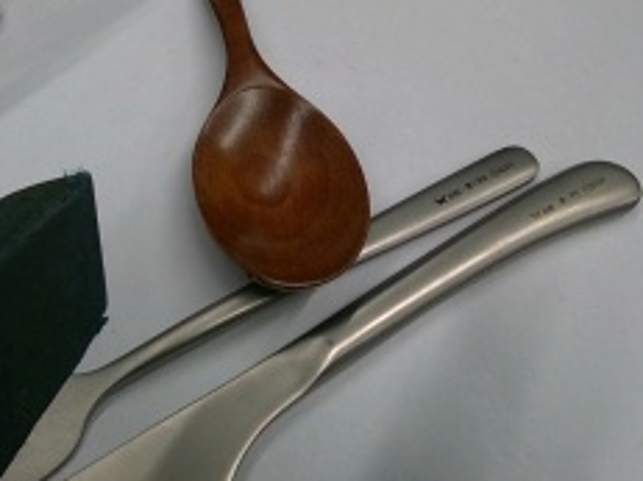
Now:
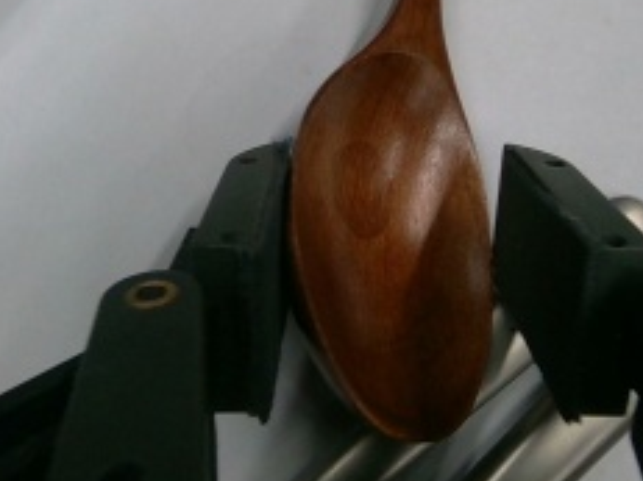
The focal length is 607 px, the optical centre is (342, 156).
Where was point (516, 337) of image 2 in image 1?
[432, 205]
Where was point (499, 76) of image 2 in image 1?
[438, 78]
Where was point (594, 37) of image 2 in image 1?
[502, 66]
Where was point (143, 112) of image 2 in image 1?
[209, 69]
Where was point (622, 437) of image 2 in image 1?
[495, 266]
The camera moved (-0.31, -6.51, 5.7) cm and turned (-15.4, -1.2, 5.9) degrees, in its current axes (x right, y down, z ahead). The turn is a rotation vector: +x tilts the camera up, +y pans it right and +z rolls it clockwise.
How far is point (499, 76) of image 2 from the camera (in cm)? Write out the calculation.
Match in image 1: (438, 78)
Lens distortion: small
Without the rotation = (438, 78) rotated by (15.4, 1.2, -5.9) degrees = (441, -110)
Shift in y = -110 - 76 = -186 px
Pixels from centre = -110 - 156 = -266 px
Depth = (focal length · move down - pixels from centre · move ahead) / shift = (607 · (-6.51) - (-266) · 5.7) / (-186) = (-3951.57 - (-1516.2)) / (-186) = -2435.37 / (-186) = 13.1 cm
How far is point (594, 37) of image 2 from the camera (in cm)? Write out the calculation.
Match in image 1: (502, 66)
Lens distortion: small
Without the rotation = (502, 66) rotated by (15.4, 1.2, -5.9) degrees = (510, -132)
Shift in y = -132 - 37 = -169 px
Pixels from centre = -132 - 156 = -288 px
Depth = (focal length · move down - pixels from centre · move ahead) / shift = (607 · (-6.51) - (-288) · 5.7) / (-169) = (-3951.57 - (-1641.6)) / (-169) = -2309.97 / (-169) = 13.7 cm
